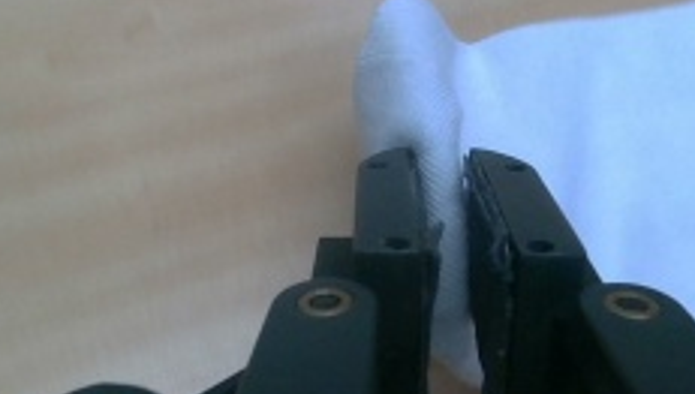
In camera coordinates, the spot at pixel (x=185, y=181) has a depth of 15 centimeters.
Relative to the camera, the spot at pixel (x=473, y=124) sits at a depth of 15 centimeters.
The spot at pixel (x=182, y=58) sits 17 centimeters from the camera.
